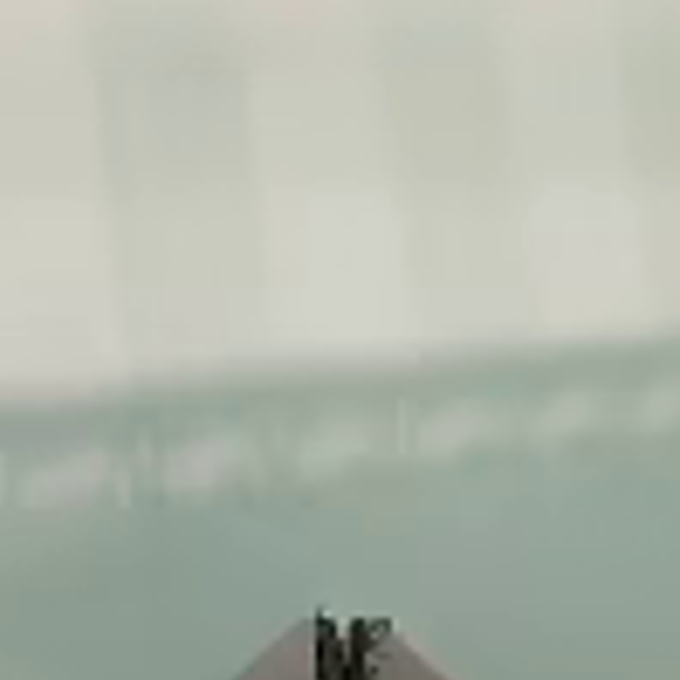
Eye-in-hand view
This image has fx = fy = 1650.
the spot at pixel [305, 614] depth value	15.2 in.
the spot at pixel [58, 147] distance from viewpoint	14.8 in.
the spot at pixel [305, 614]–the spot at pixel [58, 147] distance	4.8 in.
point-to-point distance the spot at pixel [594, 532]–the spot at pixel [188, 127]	5.8 in.
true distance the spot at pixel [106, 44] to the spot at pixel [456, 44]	3.9 in.
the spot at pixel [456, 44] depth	17.1 in.
